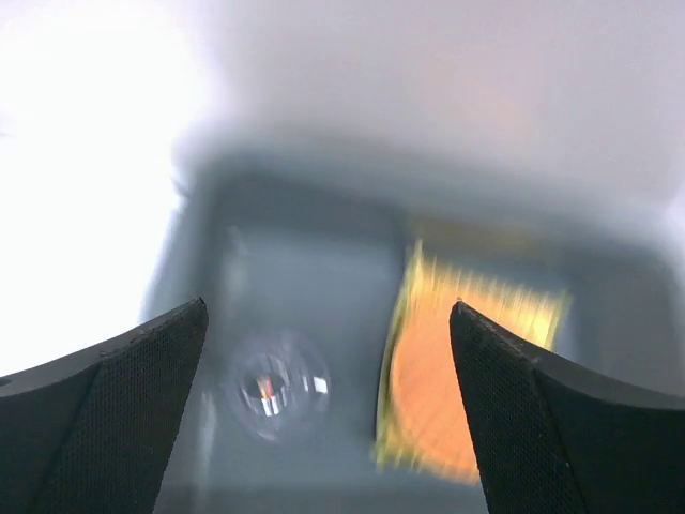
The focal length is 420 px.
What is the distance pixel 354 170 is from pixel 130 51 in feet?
0.57

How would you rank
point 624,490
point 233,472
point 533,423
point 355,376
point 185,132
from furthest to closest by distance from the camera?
point 355,376, point 233,472, point 185,132, point 533,423, point 624,490

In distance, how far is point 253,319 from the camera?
42.5 cm

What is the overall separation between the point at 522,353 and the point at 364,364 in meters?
0.36

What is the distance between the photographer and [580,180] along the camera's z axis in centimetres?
35.6

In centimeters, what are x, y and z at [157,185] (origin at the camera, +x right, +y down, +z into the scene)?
(-19.1, -7.8, 43.3)

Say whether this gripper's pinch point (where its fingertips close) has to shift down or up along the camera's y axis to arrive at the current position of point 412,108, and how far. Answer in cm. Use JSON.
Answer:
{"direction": "up", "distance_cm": 12.2}

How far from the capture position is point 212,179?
0.31 metres

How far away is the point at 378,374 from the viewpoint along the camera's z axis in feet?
1.48

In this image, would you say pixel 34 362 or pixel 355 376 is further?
pixel 355 376

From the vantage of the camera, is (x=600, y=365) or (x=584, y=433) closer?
(x=584, y=433)

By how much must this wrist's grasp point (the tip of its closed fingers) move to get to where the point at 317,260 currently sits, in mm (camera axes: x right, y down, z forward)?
(-22, -17, 313)

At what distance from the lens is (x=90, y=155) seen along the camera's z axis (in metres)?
0.40

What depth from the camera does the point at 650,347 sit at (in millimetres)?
425

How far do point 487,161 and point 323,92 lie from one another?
148 millimetres

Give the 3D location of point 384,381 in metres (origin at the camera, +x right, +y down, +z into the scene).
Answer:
(0.045, 0.128, 0.445)

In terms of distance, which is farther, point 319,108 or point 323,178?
point 323,178

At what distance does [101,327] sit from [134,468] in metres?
0.34

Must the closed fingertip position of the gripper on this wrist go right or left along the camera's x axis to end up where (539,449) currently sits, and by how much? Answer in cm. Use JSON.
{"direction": "right", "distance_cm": 4.4}

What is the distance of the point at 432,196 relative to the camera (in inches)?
14.28

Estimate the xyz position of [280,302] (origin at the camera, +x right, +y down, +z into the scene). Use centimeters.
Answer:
(-6.4, 4.3, 43.8)

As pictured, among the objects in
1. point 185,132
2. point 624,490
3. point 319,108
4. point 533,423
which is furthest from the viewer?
point 185,132

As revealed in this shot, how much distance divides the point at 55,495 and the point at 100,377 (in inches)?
0.82

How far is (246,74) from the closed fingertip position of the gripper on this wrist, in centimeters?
19.5

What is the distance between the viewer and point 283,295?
44.1 centimetres

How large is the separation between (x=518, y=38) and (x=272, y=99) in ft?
0.53

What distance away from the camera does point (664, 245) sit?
439 mm
